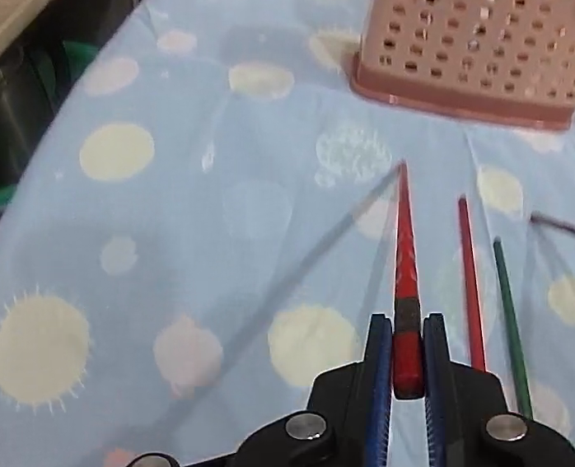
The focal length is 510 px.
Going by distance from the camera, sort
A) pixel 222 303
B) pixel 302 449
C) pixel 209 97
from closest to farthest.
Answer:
pixel 302 449 < pixel 222 303 < pixel 209 97

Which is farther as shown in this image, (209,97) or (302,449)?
(209,97)

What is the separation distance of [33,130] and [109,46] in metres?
0.278

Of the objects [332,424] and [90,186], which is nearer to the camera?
[332,424]

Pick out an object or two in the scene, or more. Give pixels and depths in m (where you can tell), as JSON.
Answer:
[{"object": "pink perforated plastic utensil basket", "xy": [488, 49], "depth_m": 0.309}, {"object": "bright red chopstick", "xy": [406, 255]}, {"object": "green chopstick", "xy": [511, 321], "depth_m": 0.252}, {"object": "worktop", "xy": [208, 239], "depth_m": 0.282}]

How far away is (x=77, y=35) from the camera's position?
0.717 metres

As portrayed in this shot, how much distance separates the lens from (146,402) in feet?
0.745

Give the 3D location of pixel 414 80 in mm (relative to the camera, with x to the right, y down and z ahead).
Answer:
(89, -110, 342)

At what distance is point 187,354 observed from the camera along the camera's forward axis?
0.243 metres

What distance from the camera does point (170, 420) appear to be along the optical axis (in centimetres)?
22.3

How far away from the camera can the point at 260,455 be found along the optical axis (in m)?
0.071

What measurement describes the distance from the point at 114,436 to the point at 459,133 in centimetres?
29.0

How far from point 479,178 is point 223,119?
17.6 cm

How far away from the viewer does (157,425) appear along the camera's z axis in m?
0.221

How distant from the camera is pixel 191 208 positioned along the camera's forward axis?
293 millimetres

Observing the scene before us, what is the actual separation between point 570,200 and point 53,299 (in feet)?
1.082

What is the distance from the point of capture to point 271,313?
0.258m

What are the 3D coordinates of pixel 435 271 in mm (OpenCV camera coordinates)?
(82, 22, 274)
